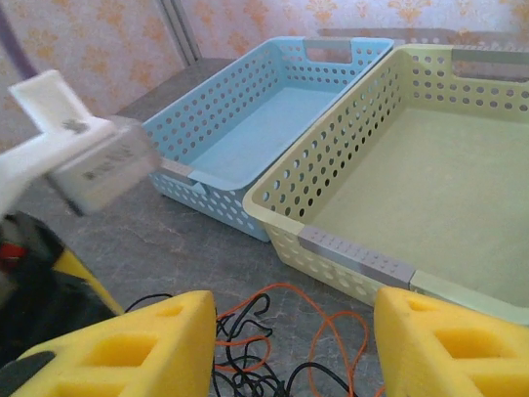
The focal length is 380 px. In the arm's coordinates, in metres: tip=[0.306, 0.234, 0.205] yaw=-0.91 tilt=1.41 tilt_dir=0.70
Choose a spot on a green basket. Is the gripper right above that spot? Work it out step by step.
Green basket: at (440, 184)
Spot straight below the gripper: below the image
Error right in the image ≈ 0.106 m
Error up in the image ≈ 0.233 m
Image right, in the arm's axes = (cos(yaw), sin(yaw)) = (cos(-0.91), sin(-0.91)) = (0.614, -0.790)
Image up, in the arm's axes = (-sin(yaw), cos(yaw)) = (0.790, 0.614)
Move = error right × image right + error up × image up = 0.106 × (0.614, -0.790) + 0.233 × (0.790, 0.614) = (0.249, 0.059) m
New position = tip + move = (0.306, 0.234) + (0.249, 0.059) = (0.555, 0.293) m
Distance to move = √(0.249² + 0.059²) = 0.256 m
Lined up (within 0.02 m)? 0.256 ≥ 0.02, so no
